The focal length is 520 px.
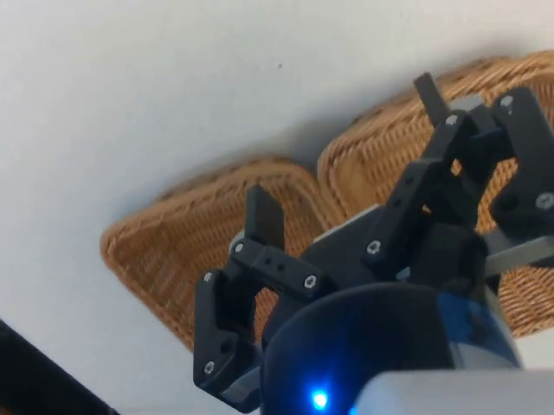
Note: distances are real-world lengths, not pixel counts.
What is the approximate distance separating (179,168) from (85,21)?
0.138 m

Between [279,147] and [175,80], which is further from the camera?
[279,147]

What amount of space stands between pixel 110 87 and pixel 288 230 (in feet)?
0.656

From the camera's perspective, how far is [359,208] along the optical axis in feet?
1.409

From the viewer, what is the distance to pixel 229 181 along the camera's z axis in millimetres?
397

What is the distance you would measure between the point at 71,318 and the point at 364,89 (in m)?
0.411

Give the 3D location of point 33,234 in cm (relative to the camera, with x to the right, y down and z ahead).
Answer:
(-23.7, 1.7, 51.4)

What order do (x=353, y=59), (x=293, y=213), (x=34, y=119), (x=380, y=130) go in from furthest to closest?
(x=293, y=213), (x=34, y=119), (x=353, y=59), (x=380, y=130)

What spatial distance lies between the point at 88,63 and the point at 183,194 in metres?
0.121

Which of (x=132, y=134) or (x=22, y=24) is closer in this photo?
(x=22, y=24)

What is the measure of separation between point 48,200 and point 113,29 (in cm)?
18.2

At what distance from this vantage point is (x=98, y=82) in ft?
1.346

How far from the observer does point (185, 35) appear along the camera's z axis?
0.386m

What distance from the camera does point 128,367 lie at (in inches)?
25.83

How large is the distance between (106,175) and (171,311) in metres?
0.140

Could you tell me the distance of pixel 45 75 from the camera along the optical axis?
1.334ft

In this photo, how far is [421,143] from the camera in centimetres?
43.3

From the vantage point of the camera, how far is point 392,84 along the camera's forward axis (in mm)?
411

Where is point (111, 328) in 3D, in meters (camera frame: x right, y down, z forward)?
(-0.192, 0.128, 0.607)

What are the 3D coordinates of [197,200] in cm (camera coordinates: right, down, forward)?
(-6.3, -1.3, 40.7)

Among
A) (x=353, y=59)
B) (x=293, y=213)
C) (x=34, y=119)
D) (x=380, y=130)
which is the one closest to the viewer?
(x=380, y=130)

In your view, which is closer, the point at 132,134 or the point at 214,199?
the point at 214,199

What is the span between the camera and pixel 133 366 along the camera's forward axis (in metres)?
0.655
